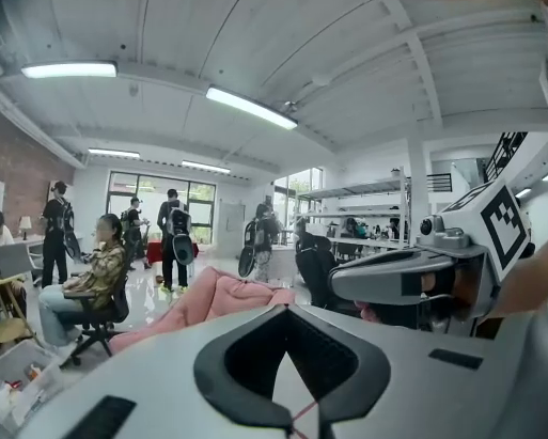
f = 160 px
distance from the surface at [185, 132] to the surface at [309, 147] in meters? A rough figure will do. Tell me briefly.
~2.6m
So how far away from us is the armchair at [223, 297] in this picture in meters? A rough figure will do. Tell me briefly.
0.8m, roughly.
